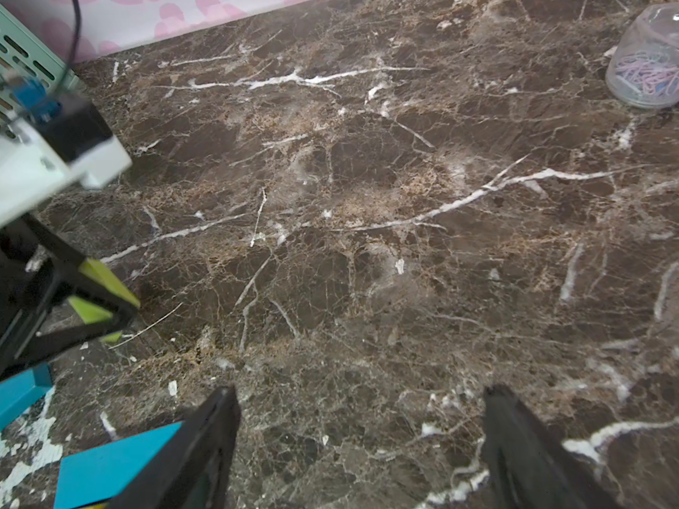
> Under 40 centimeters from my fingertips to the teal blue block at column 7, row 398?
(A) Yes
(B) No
(A) Yes
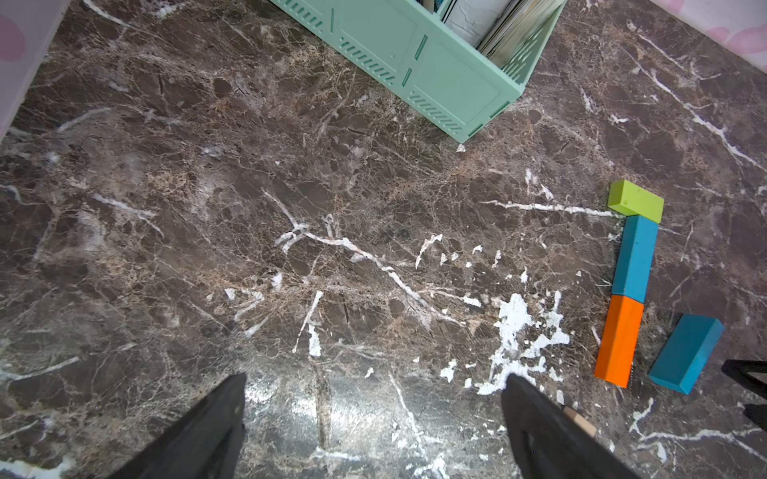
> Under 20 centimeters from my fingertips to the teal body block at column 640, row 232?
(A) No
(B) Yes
(A) No
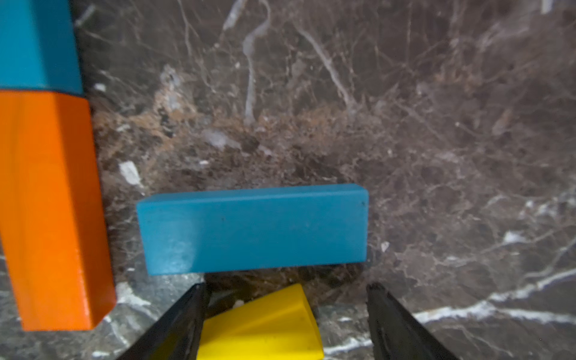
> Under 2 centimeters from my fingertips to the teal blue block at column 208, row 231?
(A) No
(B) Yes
(A) No
